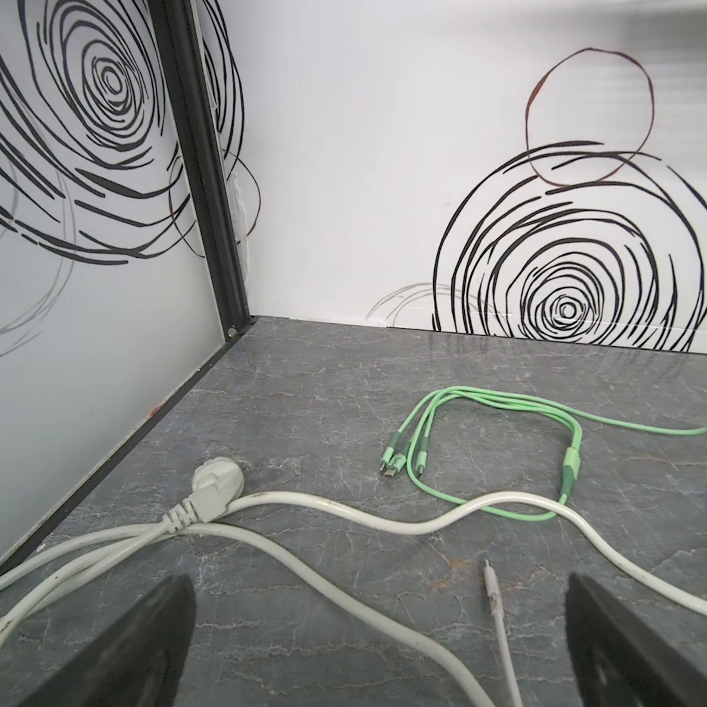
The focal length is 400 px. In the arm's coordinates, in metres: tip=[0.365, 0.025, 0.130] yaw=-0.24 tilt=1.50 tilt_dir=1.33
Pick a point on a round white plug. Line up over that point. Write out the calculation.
Round white plug: at (216, 483)
Going straight down, the gripper lands: below the image
Error right in the image: about -0.100 m
Error up in the image: about 0.128 m
Image right, in the arm's axes = (cos(yaw), sin(yaw)) = (cos(-0.24), sin(-0.24)) = (0.971, -0.238)
Image up, in the arm's axes = (-sin(yaw), cos(yaw)) = (0.238, 0.971)
Move = error right * image right + error up * image up = -0.100 * (0.971, -0.238) + 0.128 * (0.238, 0.971) = (-0.067, 0.148) m
Target = tip + move = (0.365, 0.025) + (-0.067, 0.148) = (0.298, 0.173) m
Distance to move = sqrt((-0.067)^2 + 0.148^2) = 0.162 m
Already lined up (within 0.02 m)? 0.162 >= 0.02, so no
